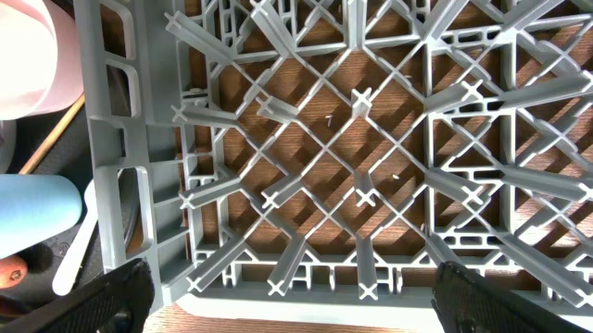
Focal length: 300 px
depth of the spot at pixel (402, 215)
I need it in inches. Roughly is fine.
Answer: 10in
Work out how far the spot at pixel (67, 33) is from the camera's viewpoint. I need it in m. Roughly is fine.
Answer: 0.27m
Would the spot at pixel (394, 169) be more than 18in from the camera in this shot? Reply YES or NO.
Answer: NO
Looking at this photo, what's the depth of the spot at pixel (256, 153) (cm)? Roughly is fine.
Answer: 26cm
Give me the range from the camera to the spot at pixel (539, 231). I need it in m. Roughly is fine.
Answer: 0.24m
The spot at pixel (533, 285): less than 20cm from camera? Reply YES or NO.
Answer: NO
